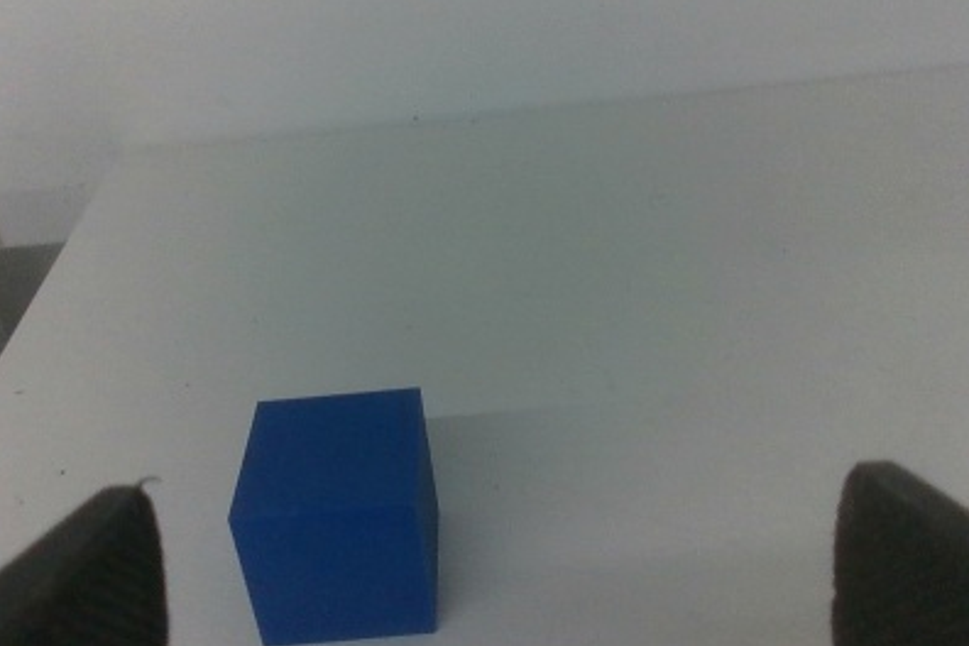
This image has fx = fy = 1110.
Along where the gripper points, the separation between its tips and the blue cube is 146 mm.
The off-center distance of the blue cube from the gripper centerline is 37 mm to the left.
